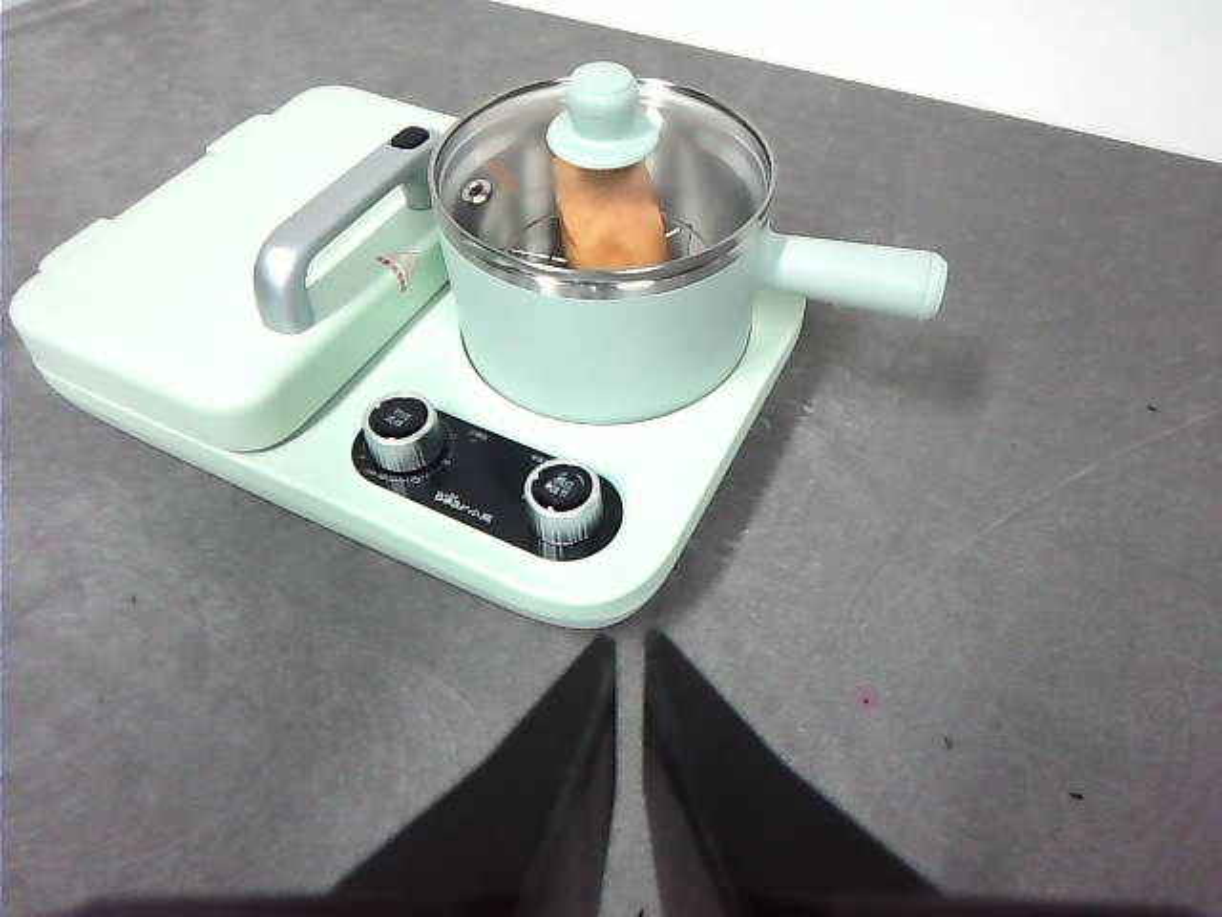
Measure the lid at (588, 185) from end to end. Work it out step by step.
Actual size ≈ 15.6 cm
Endpoints: (439, 223), (765, 142)
Apparent size = √((765 - 439)² + (223 - 142)²) = 336 px
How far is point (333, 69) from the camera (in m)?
0.745
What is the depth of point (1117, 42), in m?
0.637
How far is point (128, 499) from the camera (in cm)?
45.6
